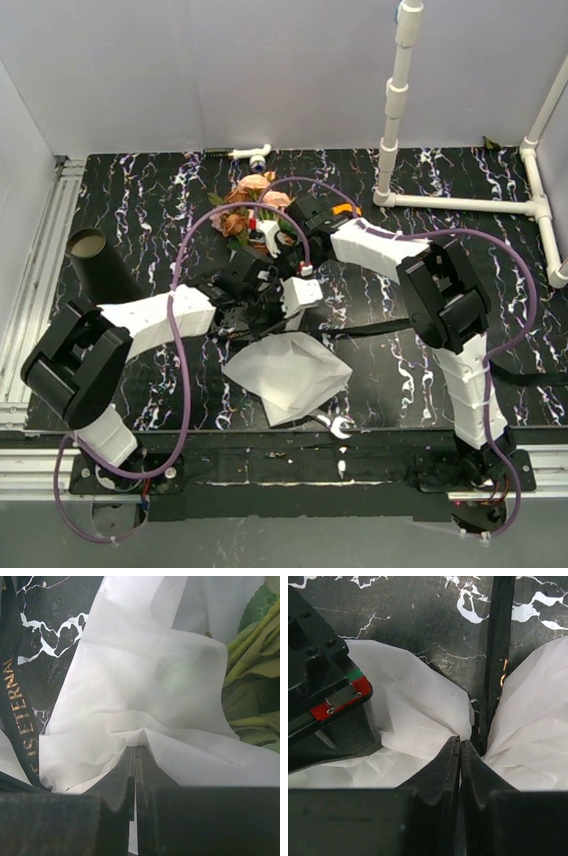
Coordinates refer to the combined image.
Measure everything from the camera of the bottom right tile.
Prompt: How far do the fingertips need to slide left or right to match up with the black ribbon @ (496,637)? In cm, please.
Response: 2.3cm to the right, approximately.

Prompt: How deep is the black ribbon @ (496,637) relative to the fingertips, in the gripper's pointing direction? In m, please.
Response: It's 0.060m.

